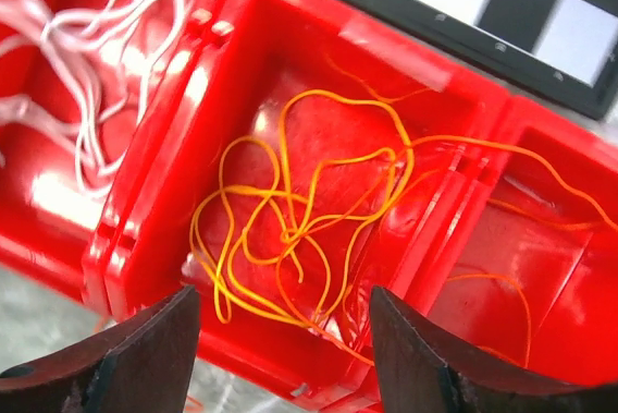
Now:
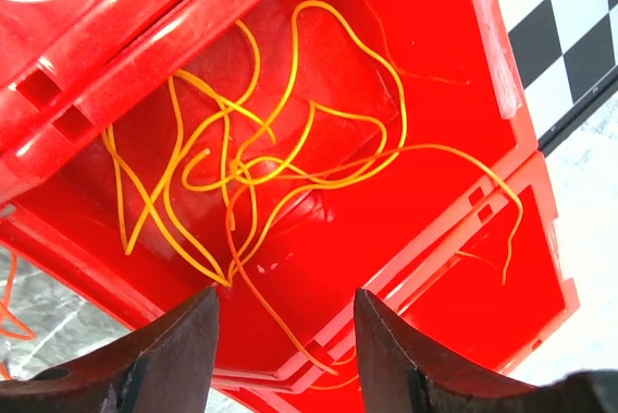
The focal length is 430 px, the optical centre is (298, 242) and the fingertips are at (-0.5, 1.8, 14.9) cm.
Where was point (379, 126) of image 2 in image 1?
[389, 151]
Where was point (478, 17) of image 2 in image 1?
[354, 44]
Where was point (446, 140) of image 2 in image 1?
[431, 132]
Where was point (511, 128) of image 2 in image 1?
[459, 94]
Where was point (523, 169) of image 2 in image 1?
[506, 119]
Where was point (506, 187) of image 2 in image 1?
[492, 143]
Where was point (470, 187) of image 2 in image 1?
[453, 161]
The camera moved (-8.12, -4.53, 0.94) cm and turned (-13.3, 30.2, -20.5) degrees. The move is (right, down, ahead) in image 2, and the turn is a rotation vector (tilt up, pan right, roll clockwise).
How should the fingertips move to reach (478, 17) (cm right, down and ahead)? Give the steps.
Same point in image 1: (354, 44)
Lens distortion: small
With the camera's turn undone = (354, 44) rotated by (13.3, -30.2, 20.5) degrees = (216, -106)
Shift in x = 216 − 478 = -262 px
Pixels from centre = 216 − 298 = -82 px
Depth = (focal length × move right − pixels from centre × move ahead) ÷ shift = (430 × (-8.12) − (-82) × 0.94) ÷ (-262) = (-3491.6 − (-77.08)) ÷ (-262) = -3414.52 ÷ (-262) = 13.0 cm
Right of the camera = (x − centre x) × depth ÷ focal length = (478 − 298) × 13.0 ÷ 430 = 5.4 cm
Down from the camera = (y − centre y) × depth ÷ focal length = (17 − 242) × 13.0 ÷ 430 = -6.8 cm
From the fingertips = (right, down, depth) − fingertips = (5.4, -6.8, 13.0) − (-0.5, 1.8, 14.9) = (5.9, -8.6, -1.9) cm
Is that point where the fingertips would close? no
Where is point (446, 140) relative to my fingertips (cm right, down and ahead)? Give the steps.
Same point in image 1: (431, 132)
Lens distortion: small
With the camera's turn undone = (431, 132) rotated by (13.3, -30.2, 20.5) degrees = (254, 41)
Shift in x = 254 − 446 = -192 px
Pixels from centre = 254 − 298 = -44 px
Depth = (focal length × move right − pixels from centre × move ahead) ÷ shift = (430 × (-8.12) − (-44) × 0.94) ÷ (-192) = (-3491.6 − (-41.36)) ÷ (-192) = -3450.24 ÷ (-192) = 18.0 cm
Right of the camera = (x − centre x) × depth ÷ focal length = (446 − 298) × 18.0 ÷ 430 = 6.2 cm
Down from the camera = (y − centre y) × depth ÷ focal length = (140 − 242) × 18.0 ÷ 430 = -4.3 cm
From the fingertips = (right, down, depth) − fingertips = (6.2, -4.3, 18.0) − (-0.5, 1.8, 14.9) = (6.7, -6.1, 3.1) cm
Is that point where the fingertips would close? no
